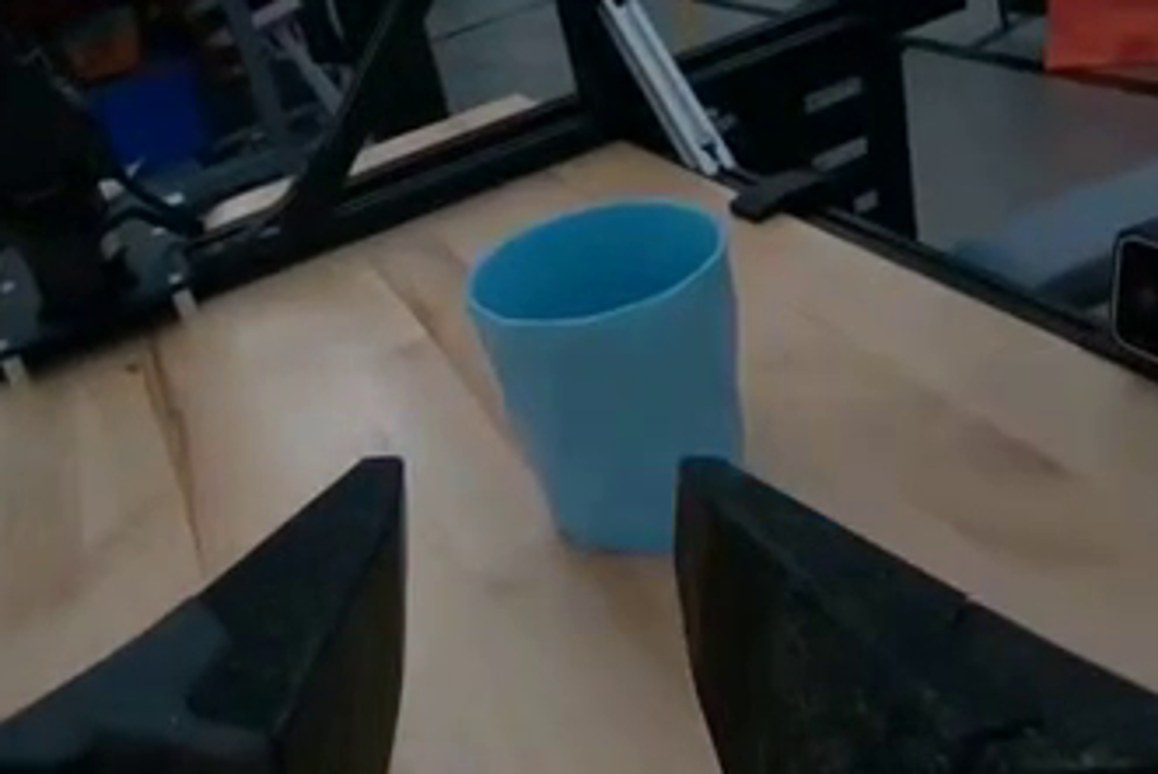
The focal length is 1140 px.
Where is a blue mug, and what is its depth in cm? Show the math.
Pixel: (613, 274)
Endpoints: (590, 210), (633, 551)
Size in pixels = √((633 − 590)² + (551 − 210)²) = 344 px
Actual size ≈ 12.2 cm
Distance from the camera = focal length × actual size / size in pixels = 1140 × 12.2 / 344 = 40.4 cm
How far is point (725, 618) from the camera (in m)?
0.092
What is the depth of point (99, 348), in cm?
69.2
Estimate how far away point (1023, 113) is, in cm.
286.7
